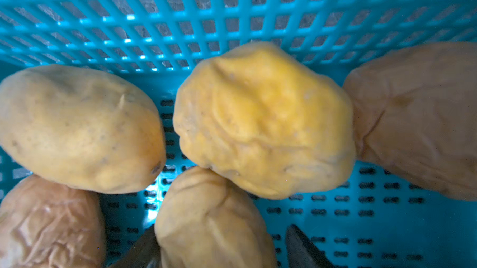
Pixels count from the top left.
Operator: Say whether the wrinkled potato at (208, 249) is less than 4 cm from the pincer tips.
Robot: yes
